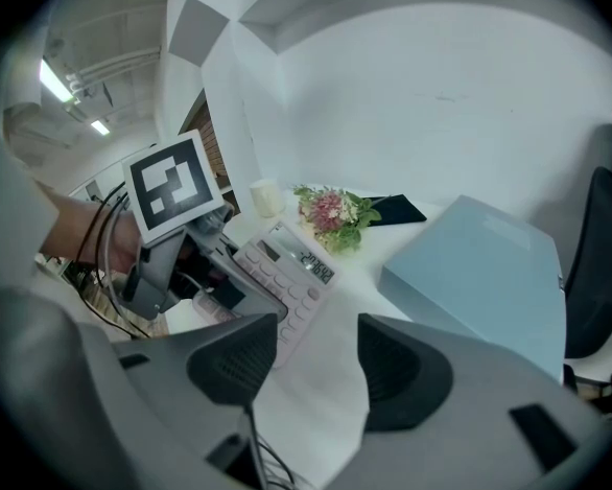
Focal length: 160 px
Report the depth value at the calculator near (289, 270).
156 mm.
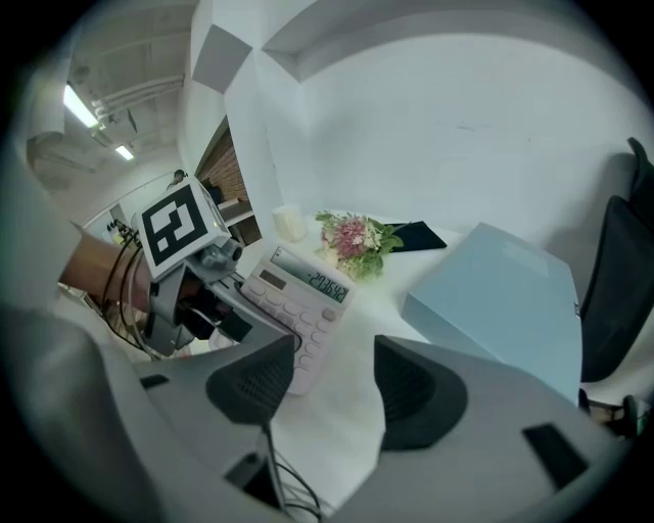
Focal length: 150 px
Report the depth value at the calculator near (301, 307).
138 mm.
